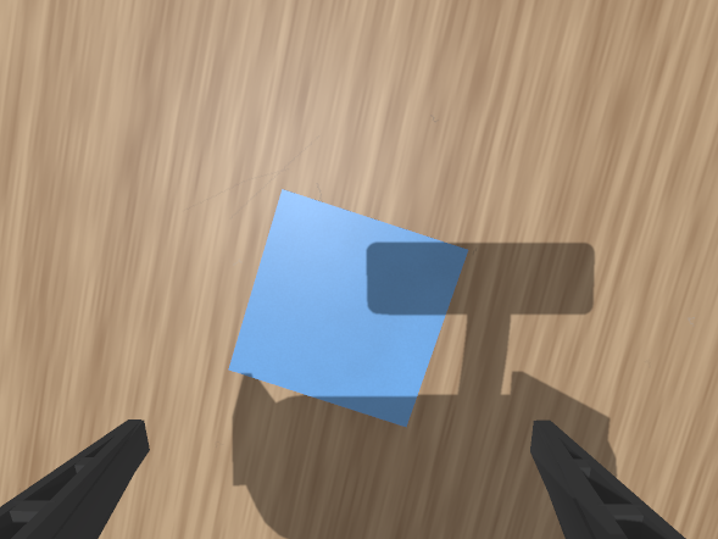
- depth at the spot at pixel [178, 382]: 17.7 centimeters
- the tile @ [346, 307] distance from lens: 16.8 centimeters
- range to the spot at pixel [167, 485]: 18.2 centimeters
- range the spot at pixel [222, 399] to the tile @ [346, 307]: 5.8 centimeters
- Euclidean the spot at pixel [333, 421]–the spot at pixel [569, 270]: 10.0 centimeters
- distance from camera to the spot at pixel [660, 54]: 15.8 centimeters
